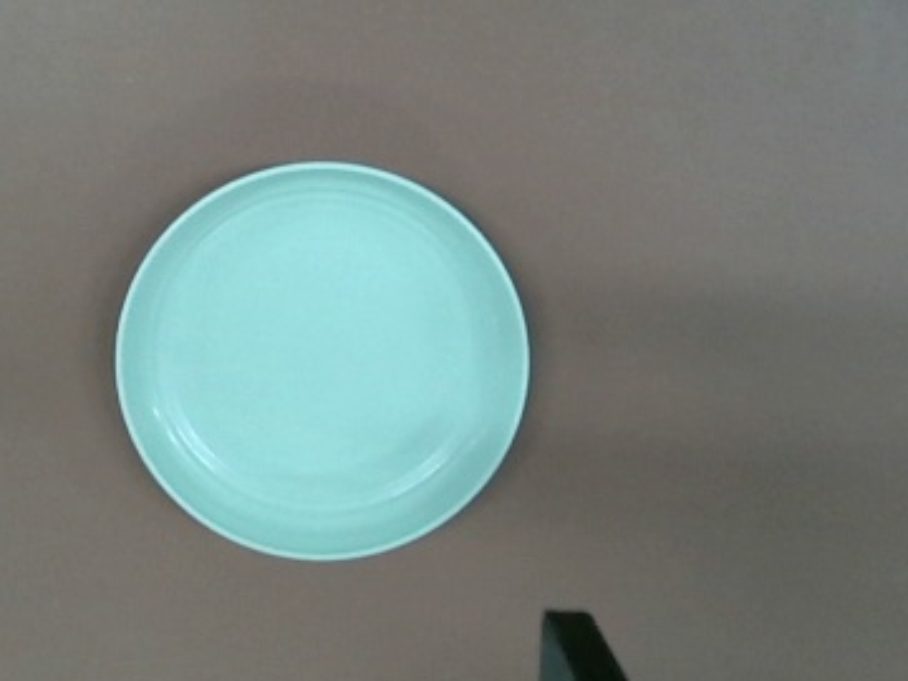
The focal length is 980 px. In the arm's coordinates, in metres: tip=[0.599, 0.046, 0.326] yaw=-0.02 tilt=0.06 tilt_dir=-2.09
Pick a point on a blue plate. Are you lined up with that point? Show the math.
Blue plate: at (324, 334)
Where the gripper would land: (316, 287)
Gap right in the picture ≈ 0.003 m
Gap up in the picture ≈ -0.024 m
Picture right, in the arm's axes = (cos(yaw), sin(yaw)) = (cos(-0.02), sin(-0.02)) = (1.000, -0.020)
Picture up, in the arm's axes = (-sin(yaw), cos(yaw)) = (0.020, 1.000)
Move = gap right × picture right + gap up × picture up = 0.003 × (1.000, -0.020) + (-0.024) × (0.020, 1.000) = (0.003, -0.024) m
Goal = tip + move = (0.599, 0.046) + (0.003, -0.024) = (0.602, 0.022) m
Distance to move = √(0.003² + (-0.024)²) = 0.024 m
Lined up (within 0.02 m)? 0.024 ≥ 0.02, so no
